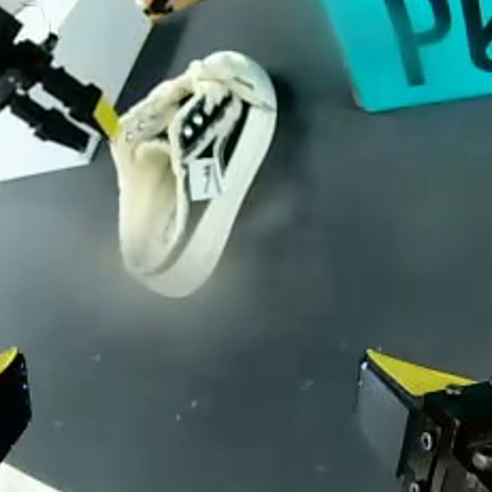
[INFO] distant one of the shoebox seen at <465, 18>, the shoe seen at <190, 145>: the shoe
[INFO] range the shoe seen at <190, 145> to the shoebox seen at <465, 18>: 25 centimeters
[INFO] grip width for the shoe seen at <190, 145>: 12 centimeters
